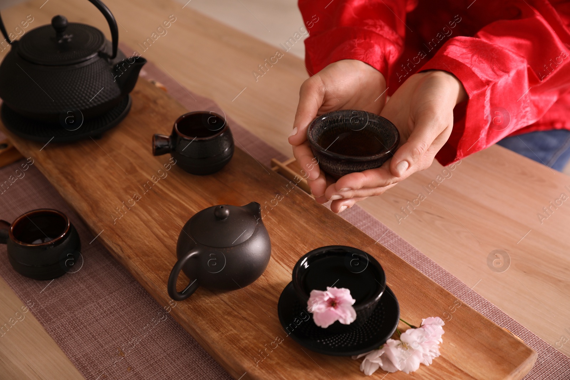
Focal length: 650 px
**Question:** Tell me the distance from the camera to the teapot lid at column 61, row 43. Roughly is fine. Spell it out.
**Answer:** seventy centimetres

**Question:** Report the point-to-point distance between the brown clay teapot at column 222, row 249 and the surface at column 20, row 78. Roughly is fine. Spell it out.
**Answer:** thirty-three centimetres

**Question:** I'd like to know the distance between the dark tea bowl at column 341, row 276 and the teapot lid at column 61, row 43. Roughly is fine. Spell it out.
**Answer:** forty-one centimetres

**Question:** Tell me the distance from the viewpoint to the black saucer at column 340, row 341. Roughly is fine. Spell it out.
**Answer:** fifty-one centimetres

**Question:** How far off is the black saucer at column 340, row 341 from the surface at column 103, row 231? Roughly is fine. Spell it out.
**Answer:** twenty-six centimetres

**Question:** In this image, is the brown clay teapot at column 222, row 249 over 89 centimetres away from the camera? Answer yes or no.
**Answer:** no

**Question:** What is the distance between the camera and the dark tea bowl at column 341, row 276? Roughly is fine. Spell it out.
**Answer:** fifty-two centimetres

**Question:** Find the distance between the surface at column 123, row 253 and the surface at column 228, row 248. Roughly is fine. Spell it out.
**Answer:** twelve centimetres

